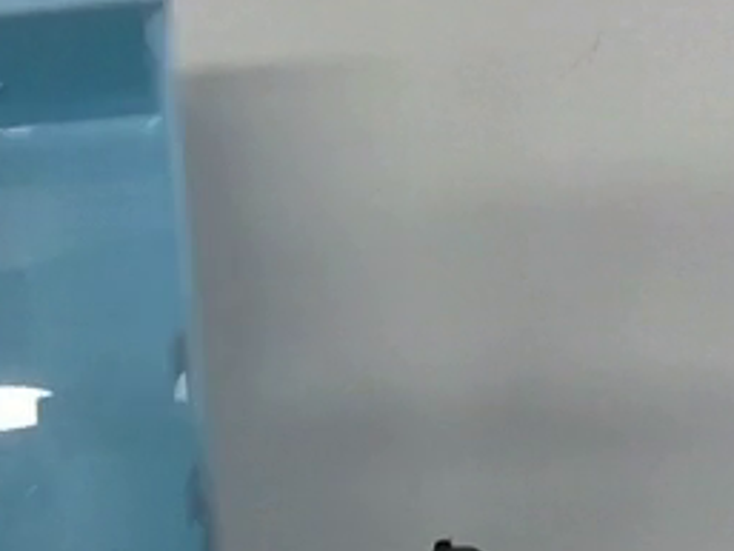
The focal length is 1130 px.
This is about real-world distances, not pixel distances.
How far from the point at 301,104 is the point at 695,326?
0.100 metres

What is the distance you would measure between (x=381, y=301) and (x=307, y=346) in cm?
1.9

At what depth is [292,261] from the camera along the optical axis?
0.250m

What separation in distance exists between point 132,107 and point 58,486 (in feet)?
0.275

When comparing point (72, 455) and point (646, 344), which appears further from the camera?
point (646, 344)

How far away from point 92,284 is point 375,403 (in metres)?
0.067

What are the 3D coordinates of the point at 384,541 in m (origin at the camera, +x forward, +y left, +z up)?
(0.249, -0.004, -0.059)

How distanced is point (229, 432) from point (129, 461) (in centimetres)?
2.3

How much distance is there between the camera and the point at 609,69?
26.3cm

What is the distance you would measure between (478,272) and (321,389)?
43mm

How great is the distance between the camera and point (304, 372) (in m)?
0.248

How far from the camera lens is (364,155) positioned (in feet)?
0.831

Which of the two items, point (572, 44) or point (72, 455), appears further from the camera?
point (572, 44)

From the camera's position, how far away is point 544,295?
10.15 inches

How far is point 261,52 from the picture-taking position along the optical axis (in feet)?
0.824

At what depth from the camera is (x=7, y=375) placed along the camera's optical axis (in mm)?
238

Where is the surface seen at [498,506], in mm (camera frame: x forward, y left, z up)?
(254, -29, -51)

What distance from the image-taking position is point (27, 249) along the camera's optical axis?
24.0 centimetres

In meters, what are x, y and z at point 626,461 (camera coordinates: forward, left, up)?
(0.259, -0.057, -0.042)

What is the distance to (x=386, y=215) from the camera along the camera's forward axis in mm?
253
